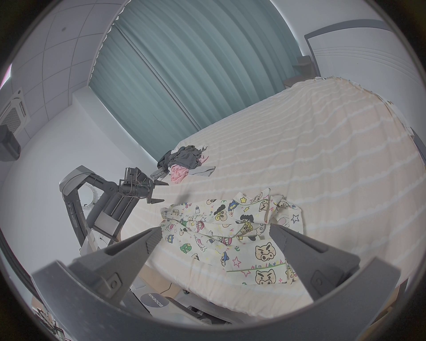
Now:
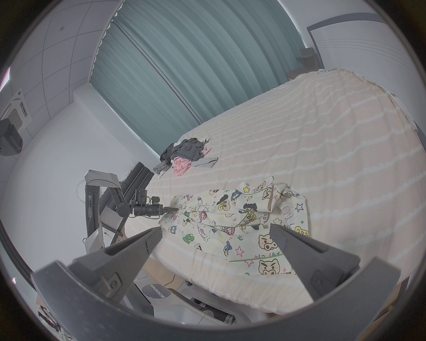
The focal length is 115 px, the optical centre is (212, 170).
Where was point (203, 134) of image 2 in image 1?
[200, 141]
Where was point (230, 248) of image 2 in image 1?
[227, 258]
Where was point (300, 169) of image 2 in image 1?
[296, 180]
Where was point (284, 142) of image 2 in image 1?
[281, 152]
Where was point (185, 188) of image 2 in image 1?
[182, 197]
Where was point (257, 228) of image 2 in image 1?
[253, 239]
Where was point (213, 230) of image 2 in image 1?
[211, 241]
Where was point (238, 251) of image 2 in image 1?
[235, 262]
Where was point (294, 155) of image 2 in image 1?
[290, 165]
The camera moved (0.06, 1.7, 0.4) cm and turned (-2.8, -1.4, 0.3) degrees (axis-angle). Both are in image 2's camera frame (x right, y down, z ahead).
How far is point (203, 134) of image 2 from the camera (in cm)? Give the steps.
Match in image 1: (200, 141)
Lens distortion: small
Corrected for the turn = (200, 141) rotated by (2.8, 1.4, -0.3) degrees = (203, 135)
Disparity in y = 135 - 134 = 1 px, too small to triangulate
Estimated depth ≈ 112.9 cm
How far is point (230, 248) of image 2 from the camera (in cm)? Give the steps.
Match in image 1: (227, 258)
Lens distortion: too large to triangulate
Estimated depth ≈ 26.2 cm
